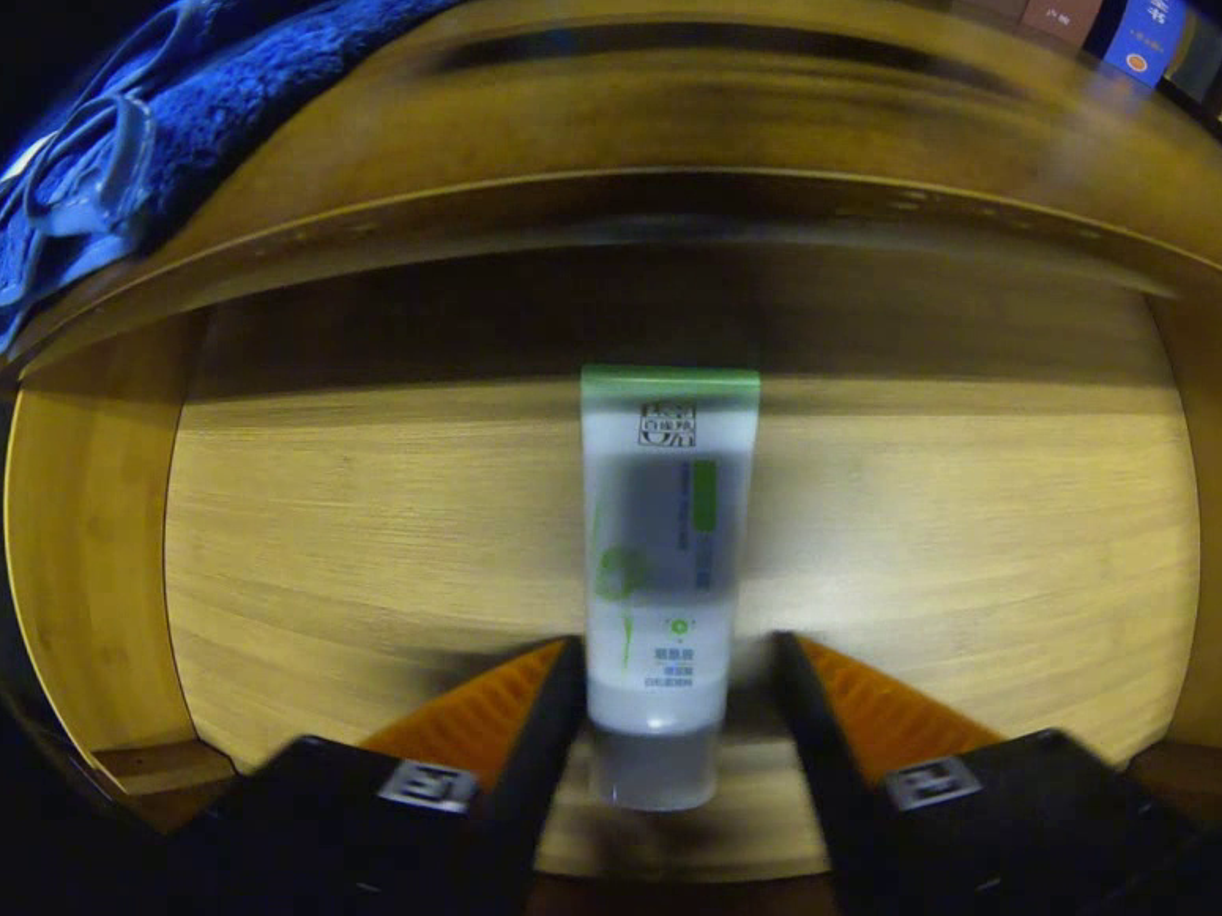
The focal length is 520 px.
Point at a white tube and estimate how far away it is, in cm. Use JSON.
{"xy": [666, 555], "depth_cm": 12.5}
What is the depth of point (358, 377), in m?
0.164
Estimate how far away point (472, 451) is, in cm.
16.2
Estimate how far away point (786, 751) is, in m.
0.148
